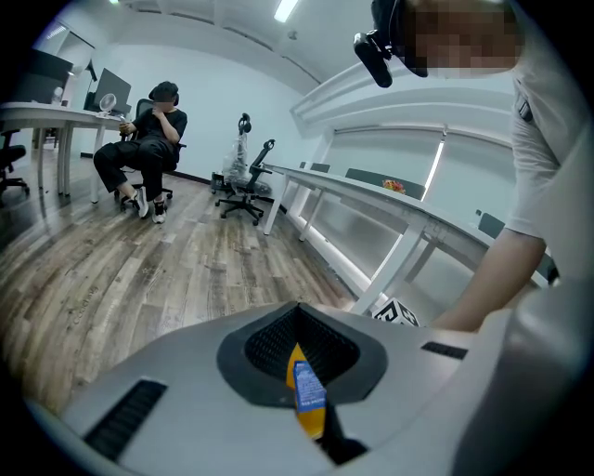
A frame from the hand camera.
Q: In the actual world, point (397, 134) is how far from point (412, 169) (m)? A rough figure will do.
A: About 0.53 m
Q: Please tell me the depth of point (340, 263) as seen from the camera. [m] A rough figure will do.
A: About 1.45 m
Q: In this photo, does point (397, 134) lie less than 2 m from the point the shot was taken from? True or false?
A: True
